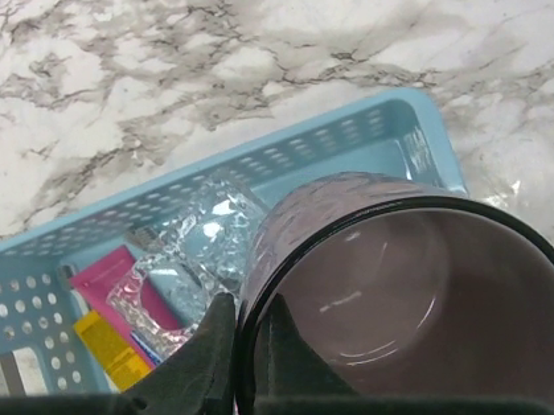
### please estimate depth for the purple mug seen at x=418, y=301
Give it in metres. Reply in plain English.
The depth at the purple mug seen at x=418, y=301 is 0.188 metres.

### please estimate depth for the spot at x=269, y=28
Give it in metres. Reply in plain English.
The depth at the spot at x=269, y=28 is 0.367 metres.

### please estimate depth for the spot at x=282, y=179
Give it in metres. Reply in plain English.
The depth at the spot at x=282, y=179 is 0.355 metres.

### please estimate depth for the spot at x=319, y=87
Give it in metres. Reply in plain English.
The depth at the spot at x=319, y=87 is 0.358 metres.

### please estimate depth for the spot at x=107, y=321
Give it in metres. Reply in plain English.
The depth at the spot at x=107, y=321 is 0.355 metres.

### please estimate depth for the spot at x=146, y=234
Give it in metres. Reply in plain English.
The depth at the spot at x=146, y=234 is 0.364 metres.

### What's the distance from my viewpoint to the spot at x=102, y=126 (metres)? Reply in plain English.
The range from the camera to the spot at x=102, y=126 is 0.391 metres.

